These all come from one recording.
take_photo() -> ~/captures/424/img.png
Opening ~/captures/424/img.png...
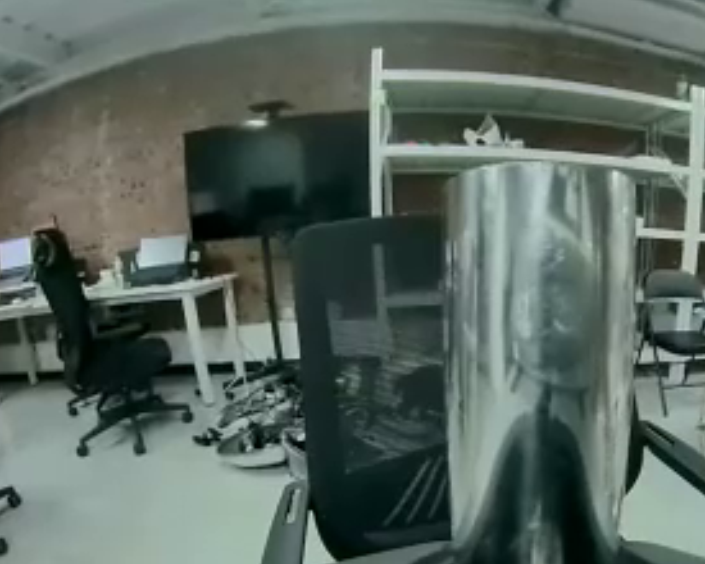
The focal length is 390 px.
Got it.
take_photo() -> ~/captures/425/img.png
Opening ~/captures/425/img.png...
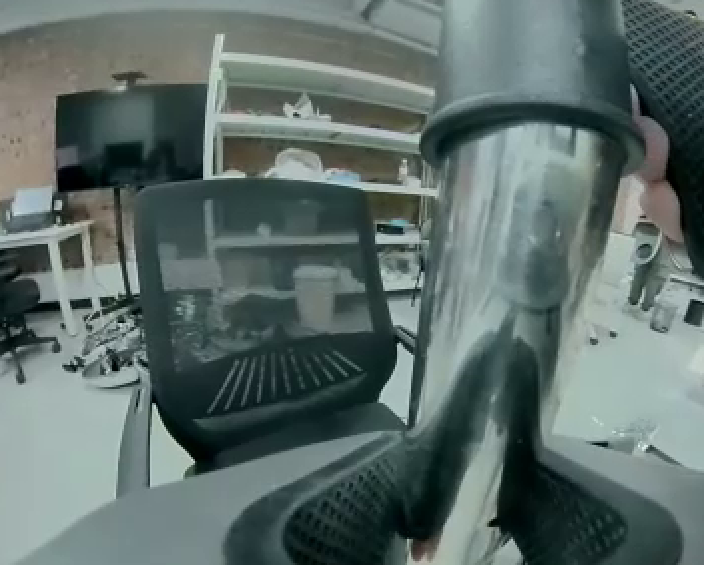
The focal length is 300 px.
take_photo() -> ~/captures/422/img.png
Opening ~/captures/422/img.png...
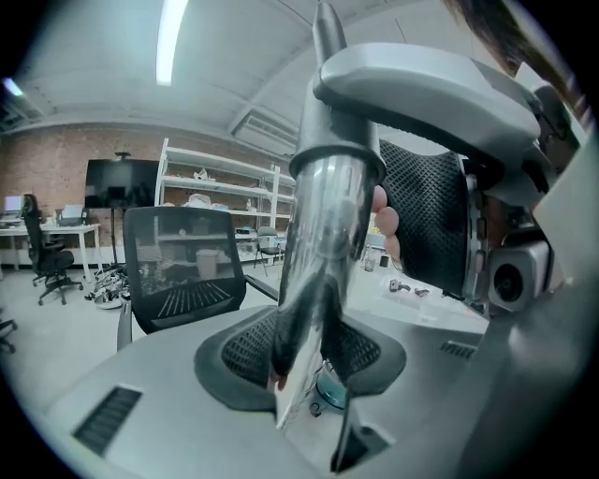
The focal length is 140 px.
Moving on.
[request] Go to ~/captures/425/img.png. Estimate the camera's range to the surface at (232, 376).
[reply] 0.59 m.
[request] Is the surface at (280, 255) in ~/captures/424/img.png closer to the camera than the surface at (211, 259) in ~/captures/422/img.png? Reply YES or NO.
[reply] NO.
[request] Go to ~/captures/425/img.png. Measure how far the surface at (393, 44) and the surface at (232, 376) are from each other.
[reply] 3.53 m.
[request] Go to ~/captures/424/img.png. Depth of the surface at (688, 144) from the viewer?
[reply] 2.37 m.
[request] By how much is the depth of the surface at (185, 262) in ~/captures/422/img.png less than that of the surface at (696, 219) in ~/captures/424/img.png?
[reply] 1.40 m.
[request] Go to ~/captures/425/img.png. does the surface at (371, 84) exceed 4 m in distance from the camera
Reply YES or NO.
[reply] NO.
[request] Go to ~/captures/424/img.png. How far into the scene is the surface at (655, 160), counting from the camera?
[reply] 1.98 m.
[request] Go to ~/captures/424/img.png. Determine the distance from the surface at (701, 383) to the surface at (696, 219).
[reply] 1.19 m.
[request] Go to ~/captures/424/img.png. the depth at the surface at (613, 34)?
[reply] 2.47 m.
